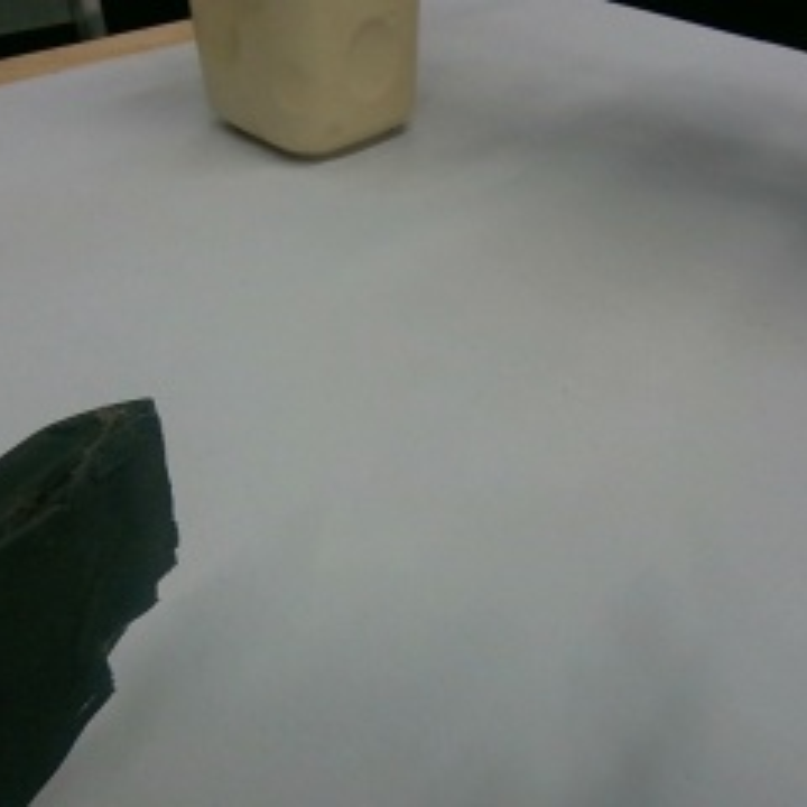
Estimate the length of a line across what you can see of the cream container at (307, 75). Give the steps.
True size ≈ 9.6 cm
Edge pixels: (206, 79), (415, 79)
Apparent size = 415 - 206 = 209 px
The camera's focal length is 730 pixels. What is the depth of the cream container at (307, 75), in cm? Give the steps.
Depth = focal length · true size / apparent size = 730 · 9.6 / 209 = 33.5 cm
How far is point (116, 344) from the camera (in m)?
0.23
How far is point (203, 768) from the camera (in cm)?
14.0
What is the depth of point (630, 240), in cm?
30.4
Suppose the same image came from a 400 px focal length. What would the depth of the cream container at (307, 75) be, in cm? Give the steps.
Depth = focal length · true size / apparent size = 400 · 9.6 / 209 = 18.4 cm
